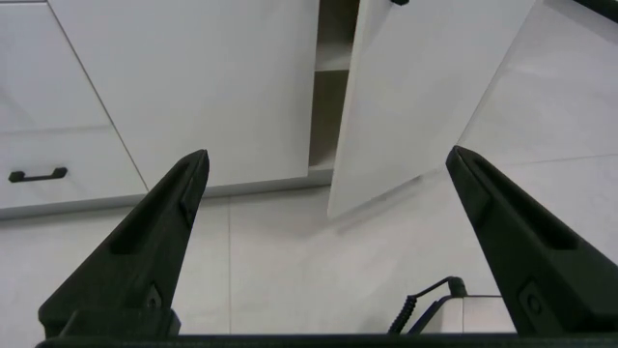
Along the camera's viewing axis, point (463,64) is 24.2 inches out.
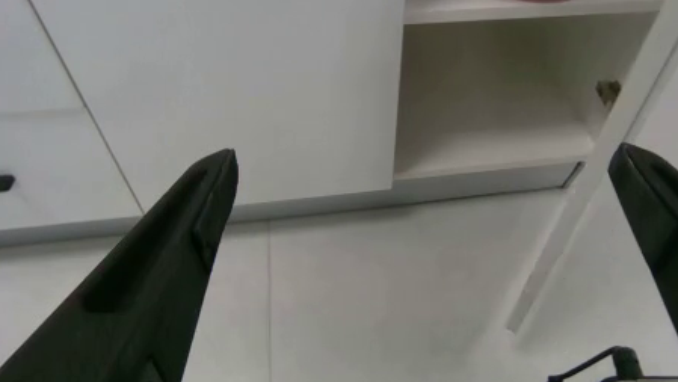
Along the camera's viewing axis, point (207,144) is 27.6 inches out.
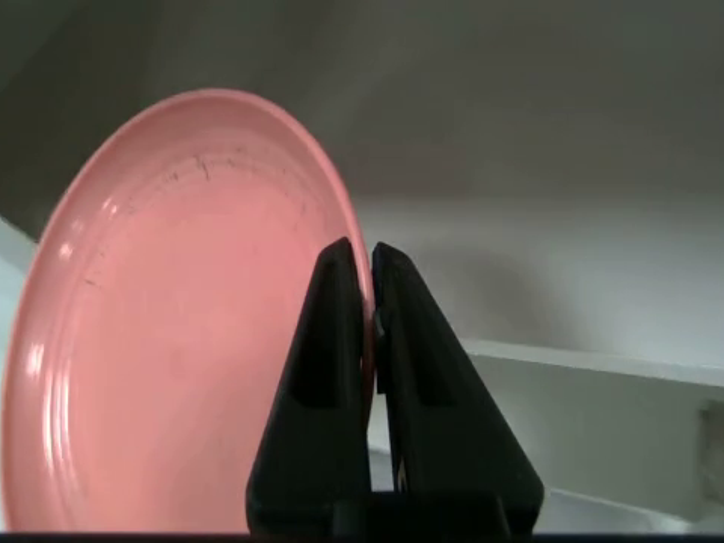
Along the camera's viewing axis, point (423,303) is 3.8 inches out.
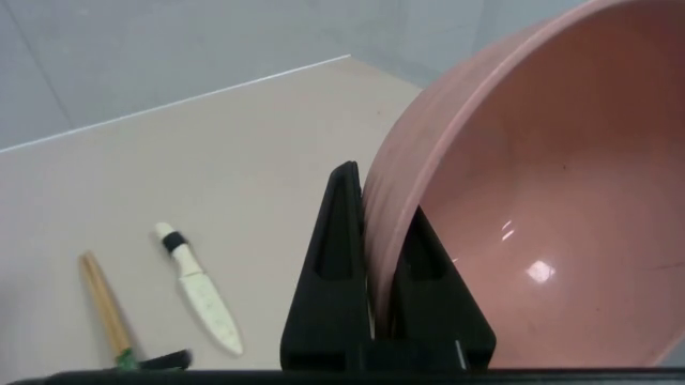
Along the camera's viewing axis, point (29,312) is 14.0 inches out.
